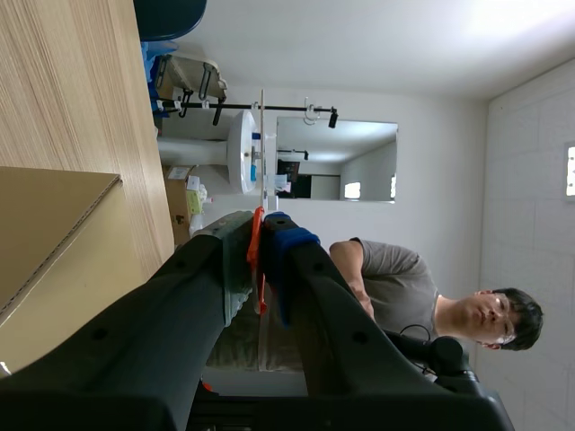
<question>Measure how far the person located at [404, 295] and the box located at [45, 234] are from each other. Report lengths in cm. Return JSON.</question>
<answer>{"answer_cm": 101.9}</answer>
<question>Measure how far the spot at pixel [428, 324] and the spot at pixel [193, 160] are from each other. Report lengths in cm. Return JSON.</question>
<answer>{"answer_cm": 167.7}</answer>
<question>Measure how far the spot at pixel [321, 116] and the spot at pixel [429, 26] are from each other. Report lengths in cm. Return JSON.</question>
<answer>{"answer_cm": 85.0}</answer>
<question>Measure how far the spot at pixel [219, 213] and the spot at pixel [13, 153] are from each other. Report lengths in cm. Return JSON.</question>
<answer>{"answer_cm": 207.1}</answer>
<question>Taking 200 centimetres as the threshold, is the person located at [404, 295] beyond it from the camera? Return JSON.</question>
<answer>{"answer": false}</answer>
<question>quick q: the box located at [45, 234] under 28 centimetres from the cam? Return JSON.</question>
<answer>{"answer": true}</answer>
